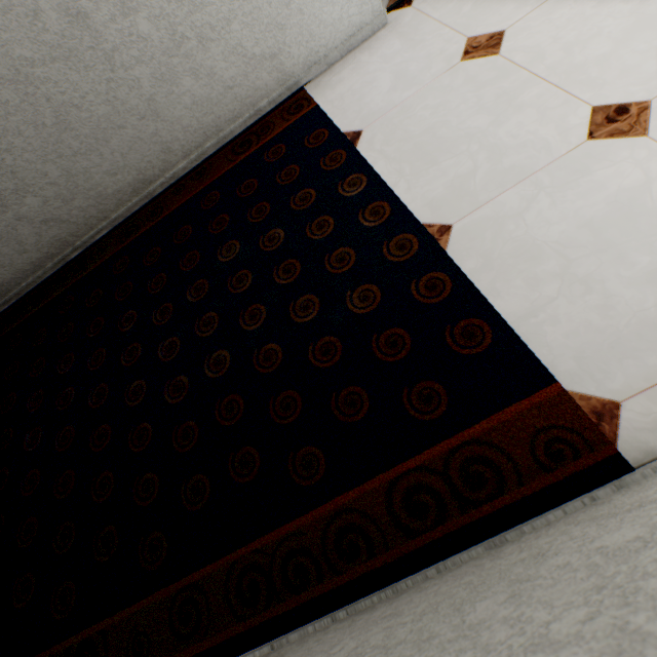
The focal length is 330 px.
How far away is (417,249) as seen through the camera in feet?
4.06

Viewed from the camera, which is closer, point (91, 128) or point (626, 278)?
point (626, 278)

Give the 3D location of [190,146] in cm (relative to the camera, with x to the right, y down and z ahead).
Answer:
(-82, -108, 195)

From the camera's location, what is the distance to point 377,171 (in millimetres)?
1468

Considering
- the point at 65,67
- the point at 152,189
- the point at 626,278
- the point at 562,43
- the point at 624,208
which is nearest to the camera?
the point at 626,278

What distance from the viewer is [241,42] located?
1.67 m

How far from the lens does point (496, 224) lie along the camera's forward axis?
1163mm

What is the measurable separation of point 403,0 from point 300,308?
195 centimetres

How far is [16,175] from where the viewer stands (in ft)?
5.69

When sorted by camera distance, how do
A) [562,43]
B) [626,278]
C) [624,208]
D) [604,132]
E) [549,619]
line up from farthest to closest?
1. [562,43]
2. [604,132]
3. [624,208]
4. [626,278]
5. [549,619]

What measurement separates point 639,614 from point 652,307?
90cm

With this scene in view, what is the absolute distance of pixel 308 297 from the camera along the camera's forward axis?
135cm

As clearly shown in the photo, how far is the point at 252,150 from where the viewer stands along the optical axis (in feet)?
6.17

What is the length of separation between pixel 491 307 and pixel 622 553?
729 millimetres

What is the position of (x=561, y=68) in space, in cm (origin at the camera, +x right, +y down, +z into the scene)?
(92, -103, 130)

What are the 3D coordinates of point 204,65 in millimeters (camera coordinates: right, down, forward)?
(-634, -1350, 1685)

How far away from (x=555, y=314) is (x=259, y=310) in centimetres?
107

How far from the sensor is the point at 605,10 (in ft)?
4.36

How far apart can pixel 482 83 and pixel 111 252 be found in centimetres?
219

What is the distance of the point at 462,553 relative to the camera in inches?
32.5

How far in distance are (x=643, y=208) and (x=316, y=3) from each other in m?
1.77

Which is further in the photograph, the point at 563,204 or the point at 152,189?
the point at 152,189

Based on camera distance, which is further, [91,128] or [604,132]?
[91,128]
